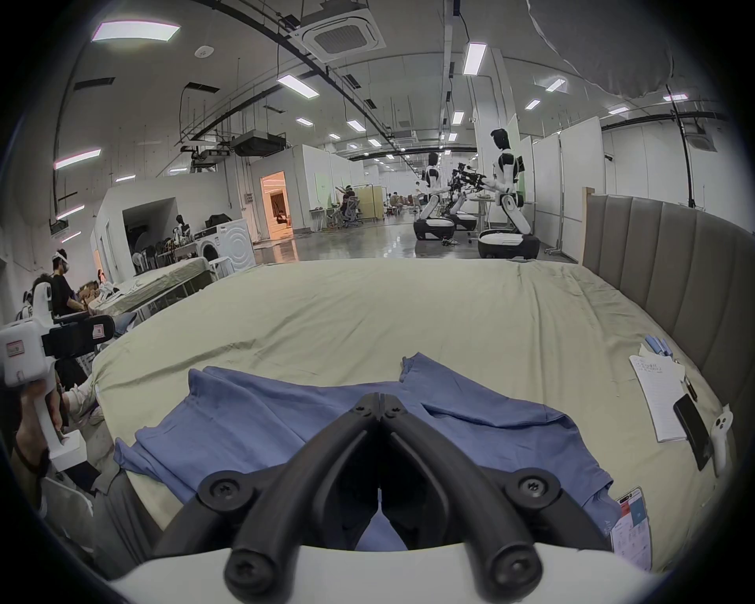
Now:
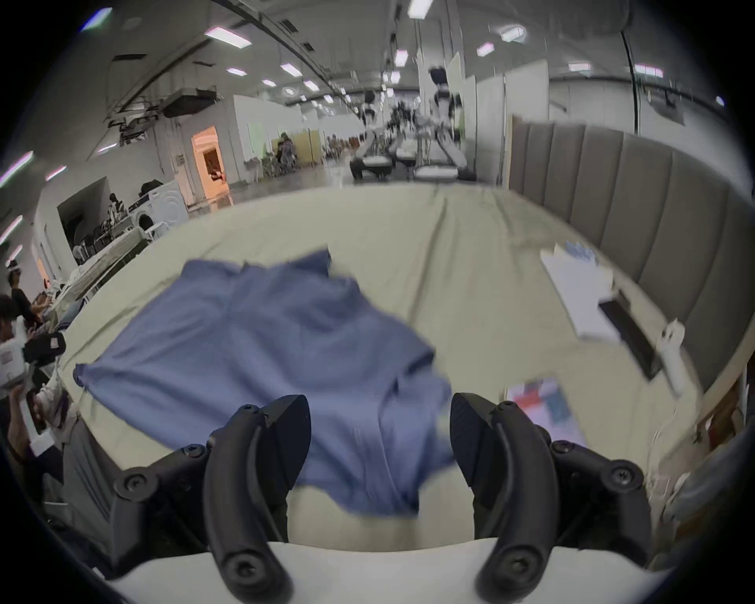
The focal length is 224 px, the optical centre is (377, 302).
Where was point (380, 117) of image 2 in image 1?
[443, 179]
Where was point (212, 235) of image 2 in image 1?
[288, 295]
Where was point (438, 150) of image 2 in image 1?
[501, 214]
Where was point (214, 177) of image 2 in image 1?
[279, 220]
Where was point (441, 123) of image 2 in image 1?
[506, 189]
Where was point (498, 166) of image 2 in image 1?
[557, 229]
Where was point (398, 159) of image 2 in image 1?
[459, 221]
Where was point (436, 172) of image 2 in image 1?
[501, 239]
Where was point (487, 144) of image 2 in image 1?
[546, 205]
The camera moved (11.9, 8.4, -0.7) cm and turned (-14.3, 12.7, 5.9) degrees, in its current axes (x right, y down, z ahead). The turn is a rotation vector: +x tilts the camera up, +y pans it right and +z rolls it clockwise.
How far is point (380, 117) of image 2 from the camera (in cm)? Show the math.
Match in image 1: (443, 179)
Lens distortion: too large to triangulate
Depth by eye ≈ 282.2 cm
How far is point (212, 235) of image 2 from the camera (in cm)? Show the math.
Match in image 1: (288, 295)
Lens distortion: too large to triangulate
Depth by eye ≈ 62.5 cm
